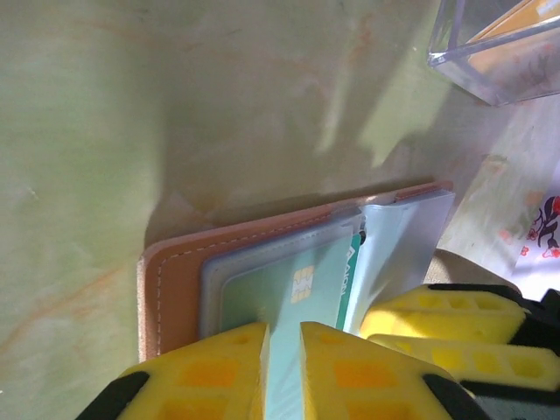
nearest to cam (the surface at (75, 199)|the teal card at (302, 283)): the surface at (75, 199)
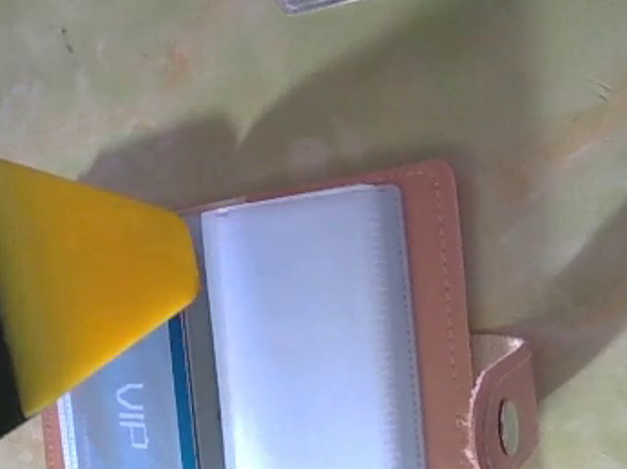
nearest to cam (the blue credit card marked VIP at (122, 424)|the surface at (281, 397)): the surface at (281, 397)
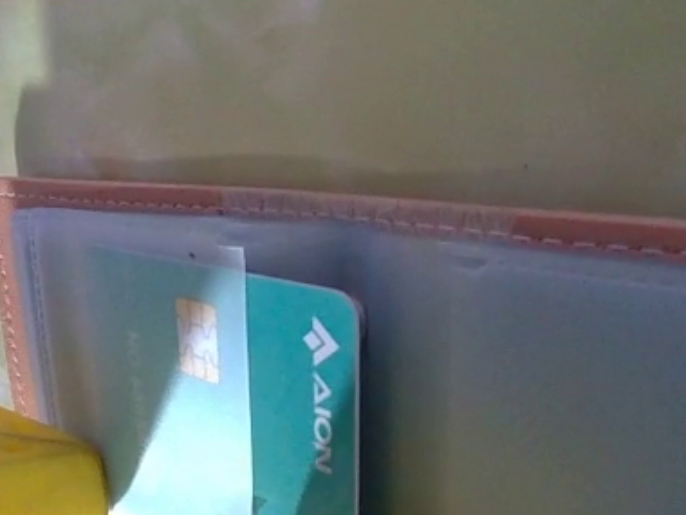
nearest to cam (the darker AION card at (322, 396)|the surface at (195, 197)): the darker AION card at (322, 396)
